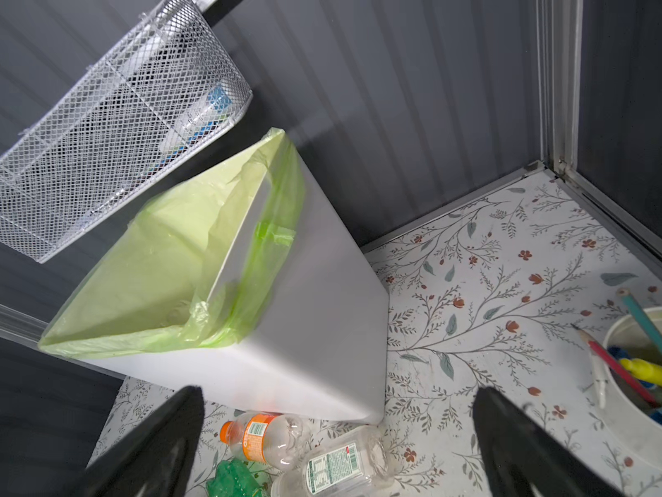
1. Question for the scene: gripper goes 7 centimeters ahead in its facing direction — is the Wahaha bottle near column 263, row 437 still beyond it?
Yes.
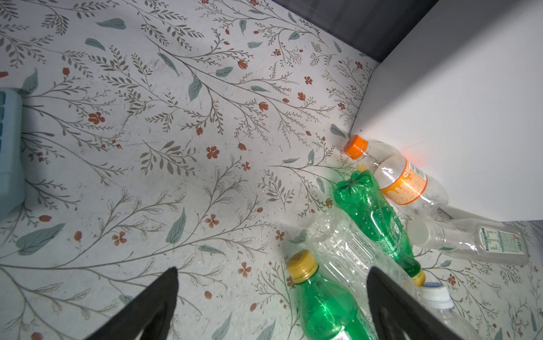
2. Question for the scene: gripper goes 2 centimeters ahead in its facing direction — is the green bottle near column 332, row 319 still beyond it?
Yes.
